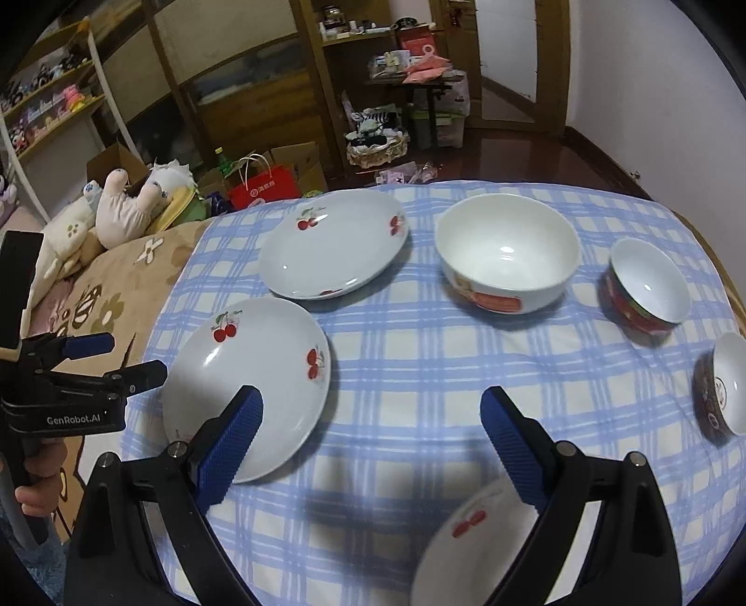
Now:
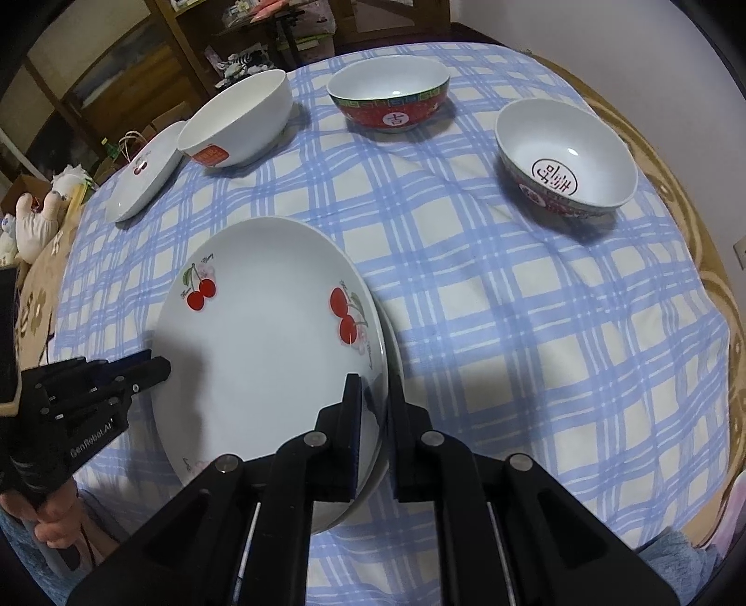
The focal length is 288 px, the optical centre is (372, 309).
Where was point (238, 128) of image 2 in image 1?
[550, 292]
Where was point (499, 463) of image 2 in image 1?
on the gripper
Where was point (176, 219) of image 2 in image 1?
[414, 351]
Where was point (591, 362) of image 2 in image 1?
out of view
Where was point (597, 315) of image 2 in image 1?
out of view
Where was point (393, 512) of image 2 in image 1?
out of view
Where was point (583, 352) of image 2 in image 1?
out of view
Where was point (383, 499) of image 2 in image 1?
out of view
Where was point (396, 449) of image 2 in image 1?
on the gripper
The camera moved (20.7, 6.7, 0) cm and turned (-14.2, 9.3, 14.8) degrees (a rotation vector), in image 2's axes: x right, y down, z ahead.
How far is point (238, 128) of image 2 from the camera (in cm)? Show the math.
Match in image 1: (550, 292)
Lens distortion: too large to triangulate
Depth by eye ≈ 19.5 cm
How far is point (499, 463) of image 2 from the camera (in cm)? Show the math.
Match in image 1: it moves with the camera, so can't triangulate
Depth by eye ≈ 7.1 cm
